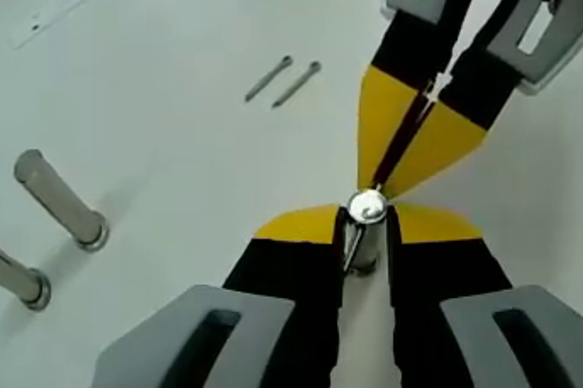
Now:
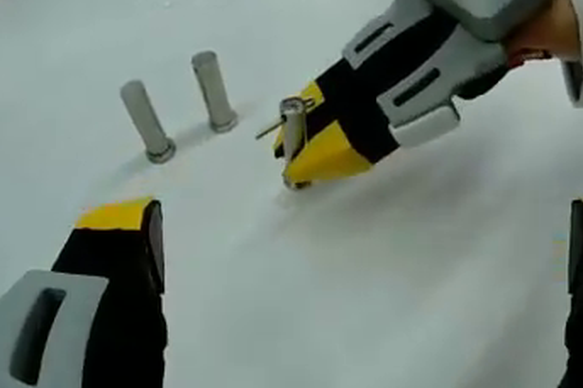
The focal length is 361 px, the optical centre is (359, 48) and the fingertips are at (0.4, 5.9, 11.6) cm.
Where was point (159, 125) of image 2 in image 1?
[12, 265]
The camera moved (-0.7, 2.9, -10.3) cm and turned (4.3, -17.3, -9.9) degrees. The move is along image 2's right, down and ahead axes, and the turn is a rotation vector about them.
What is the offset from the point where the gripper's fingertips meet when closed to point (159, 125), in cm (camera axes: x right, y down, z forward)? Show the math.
Same point in image 1: (12, 265)
Lens distortion: too large to triangulate
Depth ~ 23.1 cm
Right of the camera ~ -14.7 cm
Down from the camera ~ 5.7 cm
Offset = (right, down, depth) - fingertips = (-14.7, 5.7, 23.1) - (0.4, 5.9, 11.6) = (-15.1, -0.2, 11.5) cm
Would closing now pinch that exact spot? no
